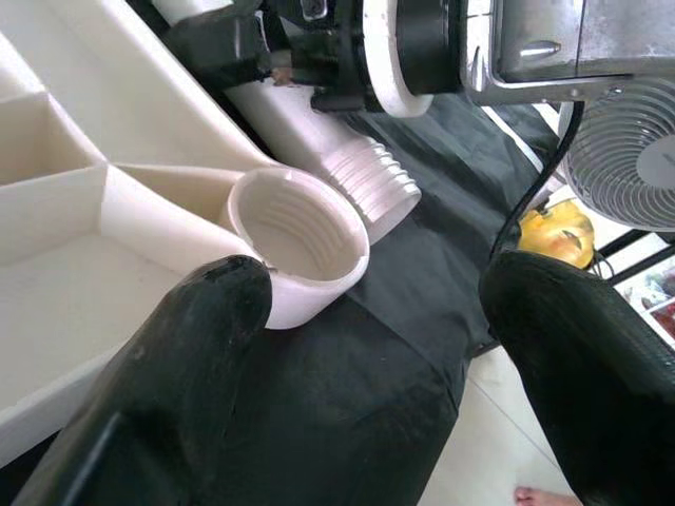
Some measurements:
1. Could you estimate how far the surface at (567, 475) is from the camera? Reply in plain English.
The z-distance from the camera to the surface at (567, 475) is 0.070 m.
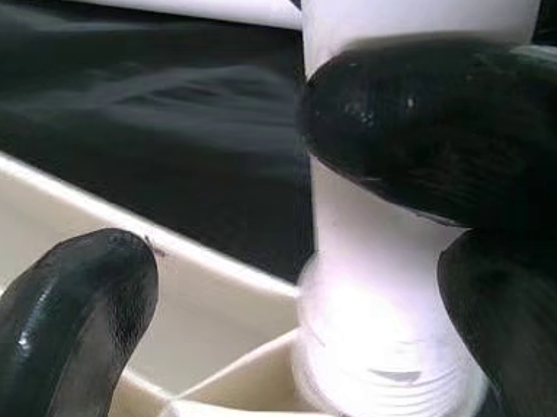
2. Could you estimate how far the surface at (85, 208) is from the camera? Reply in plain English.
The z-distance from the camera to the surface at (85, 208) is 0.245 m.
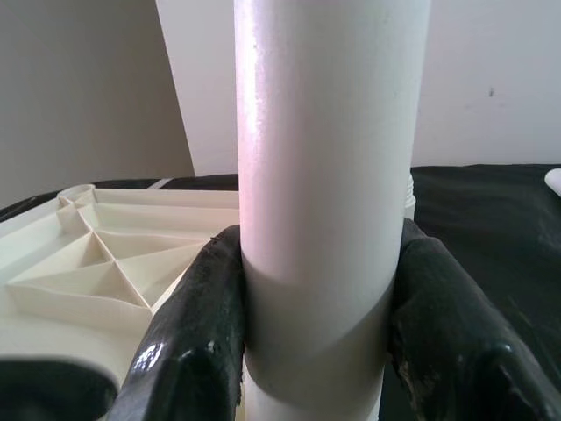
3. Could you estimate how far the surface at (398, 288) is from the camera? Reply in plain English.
The z-distance from the camera to the surface at (398, 288) is 0.071 m.
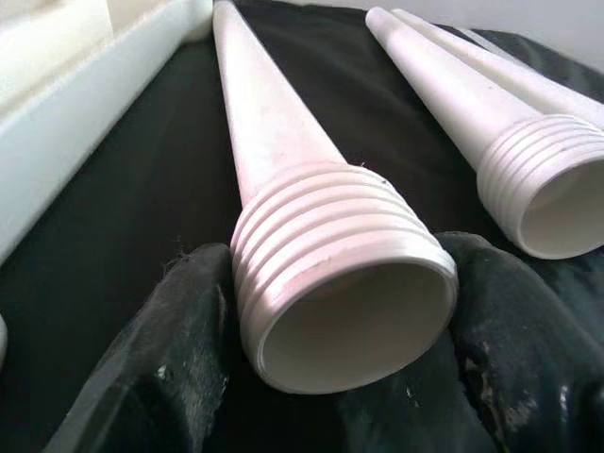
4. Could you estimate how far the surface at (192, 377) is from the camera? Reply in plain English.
The z-distance from the camera to the surface at (192, 377) is 0.061 m.
